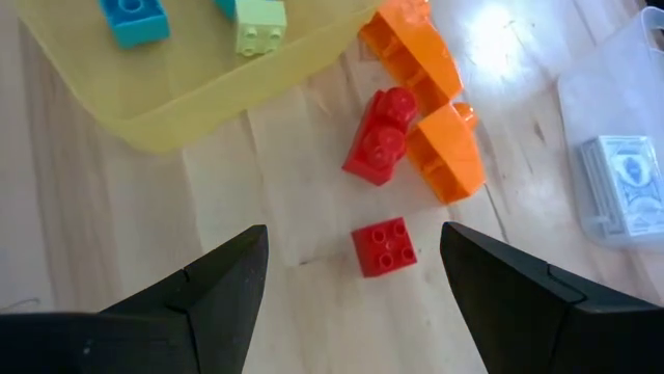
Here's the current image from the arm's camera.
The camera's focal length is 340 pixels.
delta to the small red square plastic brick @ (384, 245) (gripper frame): 0.9 in to the right, 2.2 in down, 3.6 in forward.
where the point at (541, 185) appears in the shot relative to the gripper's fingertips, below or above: Above.
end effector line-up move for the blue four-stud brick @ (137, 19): 4.9 in to the left, 3.1 in up.
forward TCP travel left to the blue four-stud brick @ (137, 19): 4.9 in.
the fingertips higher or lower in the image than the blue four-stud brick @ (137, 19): Lower.
